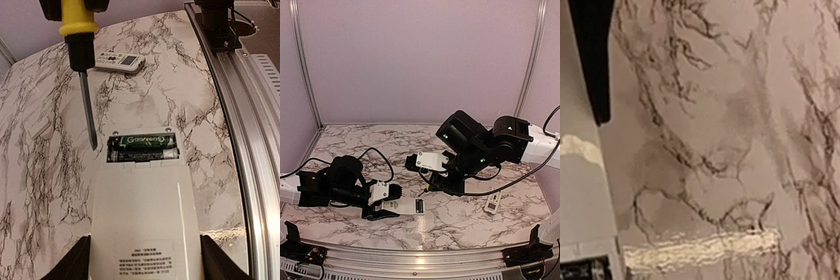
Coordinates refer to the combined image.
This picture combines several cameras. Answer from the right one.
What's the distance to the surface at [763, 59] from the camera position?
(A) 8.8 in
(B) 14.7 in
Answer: (B) 14.7 in
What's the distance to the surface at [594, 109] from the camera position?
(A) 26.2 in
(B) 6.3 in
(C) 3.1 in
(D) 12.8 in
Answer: (B) 6.3 in
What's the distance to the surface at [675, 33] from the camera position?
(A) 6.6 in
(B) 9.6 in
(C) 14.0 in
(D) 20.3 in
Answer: (C) 14.0 in
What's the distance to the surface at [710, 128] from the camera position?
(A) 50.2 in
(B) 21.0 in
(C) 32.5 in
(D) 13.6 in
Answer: (D) 13.6 in
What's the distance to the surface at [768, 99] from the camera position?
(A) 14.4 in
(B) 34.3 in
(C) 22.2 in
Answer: (A) 14.4 in
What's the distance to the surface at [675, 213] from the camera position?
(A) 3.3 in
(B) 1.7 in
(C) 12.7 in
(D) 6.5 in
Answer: (C) 12.7 in
